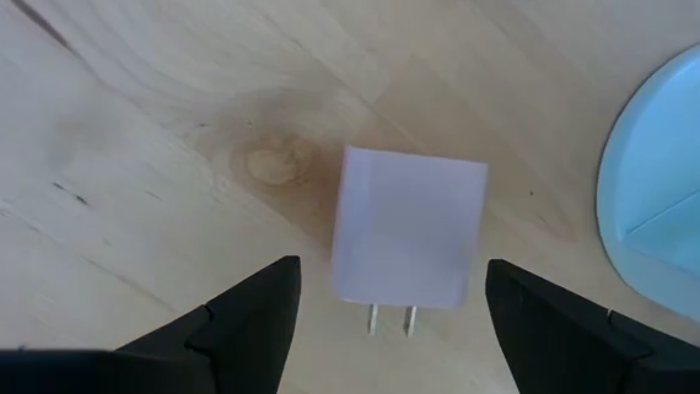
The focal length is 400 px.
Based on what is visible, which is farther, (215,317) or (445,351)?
(445,351)

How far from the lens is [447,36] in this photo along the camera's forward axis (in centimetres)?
12.6

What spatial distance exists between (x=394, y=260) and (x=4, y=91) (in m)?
0.121

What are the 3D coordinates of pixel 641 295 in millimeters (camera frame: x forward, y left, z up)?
(148, -111, -38)

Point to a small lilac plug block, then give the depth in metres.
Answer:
[405,226], 0.105 metres

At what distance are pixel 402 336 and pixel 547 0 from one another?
0.403ft

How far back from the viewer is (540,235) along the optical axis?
5.53 inches

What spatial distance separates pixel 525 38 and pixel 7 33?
0.505 ft

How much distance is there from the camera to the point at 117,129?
0.120 metres

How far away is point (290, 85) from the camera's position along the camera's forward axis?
0.404 feet

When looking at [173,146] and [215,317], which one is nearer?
[215,317]

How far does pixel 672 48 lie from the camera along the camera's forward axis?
5.30 inches

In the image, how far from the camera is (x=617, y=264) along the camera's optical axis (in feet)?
0.472

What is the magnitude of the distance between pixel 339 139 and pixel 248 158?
1.15 inches

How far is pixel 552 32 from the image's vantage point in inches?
5.09

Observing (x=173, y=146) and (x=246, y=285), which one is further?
(x=173, y=146)

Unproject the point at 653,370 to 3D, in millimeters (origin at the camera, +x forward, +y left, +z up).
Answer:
(53, -42, -24)

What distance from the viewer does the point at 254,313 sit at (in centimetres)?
7.2
